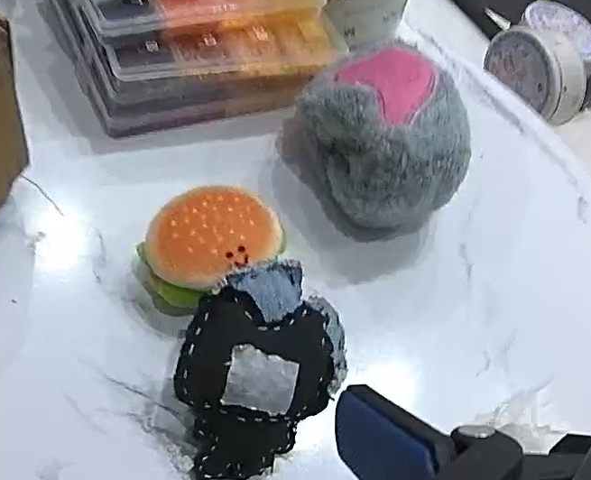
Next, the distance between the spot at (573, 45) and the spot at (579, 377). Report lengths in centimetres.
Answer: Around 63.1 cm.
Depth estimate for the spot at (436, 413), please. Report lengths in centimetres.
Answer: Around 28.4 cm.
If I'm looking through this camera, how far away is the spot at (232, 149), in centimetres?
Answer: Maybe 34.8 cm.
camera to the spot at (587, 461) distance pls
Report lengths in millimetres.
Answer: Around 90 mm.
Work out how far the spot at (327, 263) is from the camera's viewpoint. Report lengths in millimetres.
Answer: I'd estimate 318 mm.
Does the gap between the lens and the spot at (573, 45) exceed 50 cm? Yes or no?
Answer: yes
